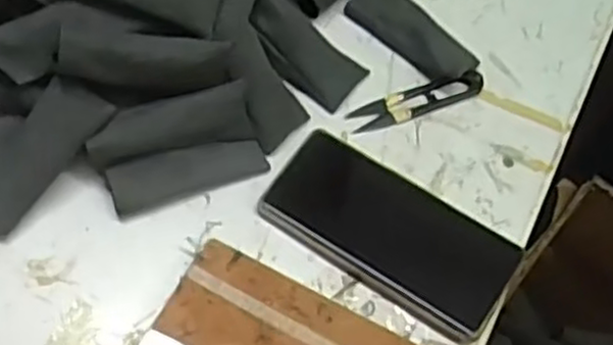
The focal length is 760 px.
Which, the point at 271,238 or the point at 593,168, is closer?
the point at 271,238

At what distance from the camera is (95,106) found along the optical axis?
1.533ft

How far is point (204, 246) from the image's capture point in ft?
1.54

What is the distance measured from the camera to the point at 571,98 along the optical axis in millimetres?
553

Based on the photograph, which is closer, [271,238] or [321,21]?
[271,238]

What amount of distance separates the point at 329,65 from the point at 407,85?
5.7cm

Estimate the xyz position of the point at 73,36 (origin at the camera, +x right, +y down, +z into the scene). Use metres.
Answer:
(-0.134, -0.078, 0.437)

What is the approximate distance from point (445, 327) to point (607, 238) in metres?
0.48

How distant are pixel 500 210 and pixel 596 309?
54.7 cm

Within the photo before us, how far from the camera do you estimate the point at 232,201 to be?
498mm

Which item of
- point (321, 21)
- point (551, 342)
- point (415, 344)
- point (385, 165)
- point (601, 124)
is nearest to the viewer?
point (415, 344)

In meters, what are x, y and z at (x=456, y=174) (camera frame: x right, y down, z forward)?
(0.101, 0.001, 0.519)

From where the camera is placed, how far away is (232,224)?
0.49 m

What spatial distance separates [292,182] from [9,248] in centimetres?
44.0

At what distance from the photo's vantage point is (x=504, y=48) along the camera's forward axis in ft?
1.87

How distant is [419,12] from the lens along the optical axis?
1.843ft

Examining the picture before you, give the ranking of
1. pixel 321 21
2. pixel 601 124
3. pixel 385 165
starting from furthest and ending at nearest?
pixel 601 124 → pixel 321 21 → pixel 385 165

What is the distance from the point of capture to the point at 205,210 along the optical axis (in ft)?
1.62

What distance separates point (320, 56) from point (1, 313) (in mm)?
272

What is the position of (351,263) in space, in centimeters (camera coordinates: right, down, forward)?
(2.9, 5.8, 48.4)

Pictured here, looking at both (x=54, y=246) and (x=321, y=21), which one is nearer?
(x=54, y=246)

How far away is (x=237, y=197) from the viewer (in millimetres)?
498

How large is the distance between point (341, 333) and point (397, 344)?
0.03 m
